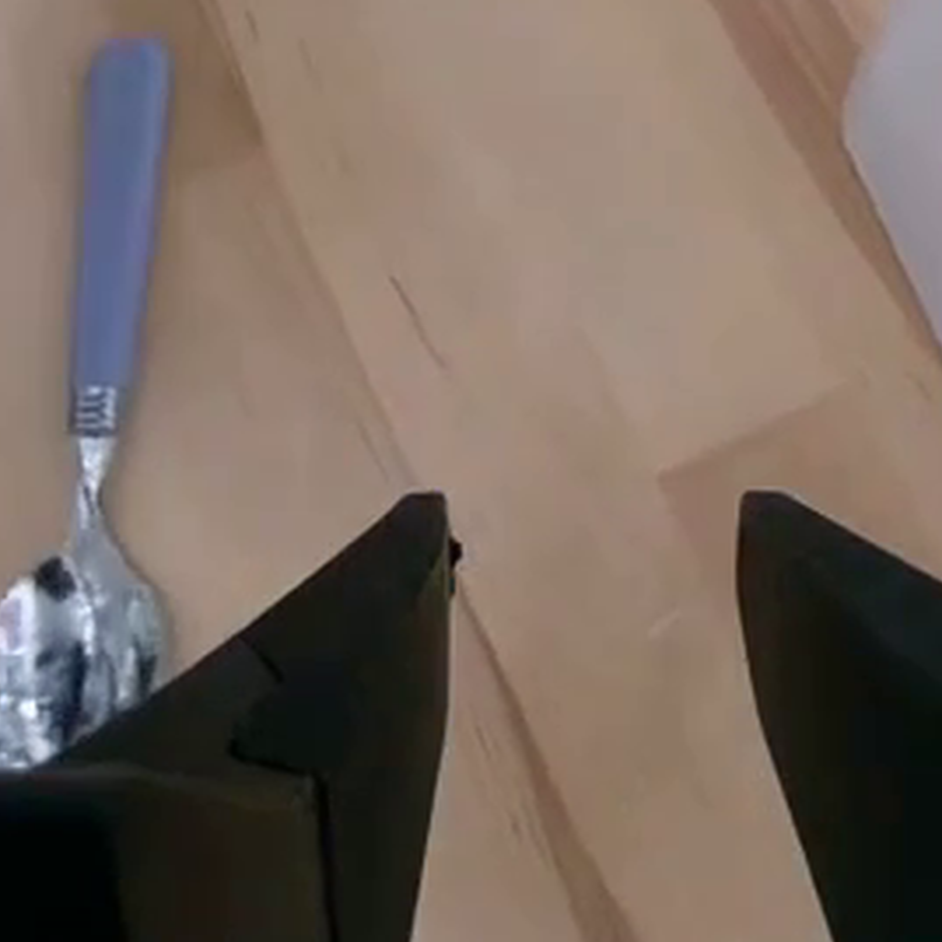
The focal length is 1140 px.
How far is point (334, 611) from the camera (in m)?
0.08
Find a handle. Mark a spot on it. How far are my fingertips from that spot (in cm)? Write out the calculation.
Where the fingertips would meet: pixel (611, 531), depth ≈ 10.9 cm
Handle: pixel (127, 89), depth ≈ 26.0 cm
Ahead = object depth - fingertip depth = 26.0 - 10.9 = 15.1 cm
Right of the fingertips ≈ -9.7 cm
Down from the fingertips ≈ -7.6 cm
Distance = √(ahead² + right² + down²) = √(15.1² + (-9.7)² + (-7.6)²) = 19.5 cm
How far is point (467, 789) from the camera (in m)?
0.23
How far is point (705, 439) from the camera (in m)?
0.25
